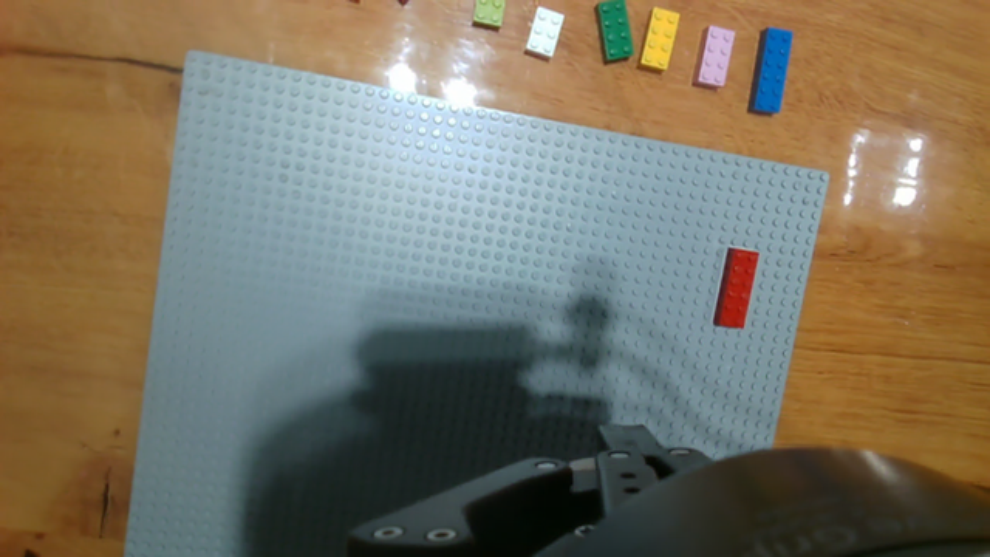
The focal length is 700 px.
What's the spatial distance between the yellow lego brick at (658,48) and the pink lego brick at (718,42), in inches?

1.4

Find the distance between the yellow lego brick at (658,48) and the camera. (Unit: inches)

16.0

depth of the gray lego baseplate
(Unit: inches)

16.1

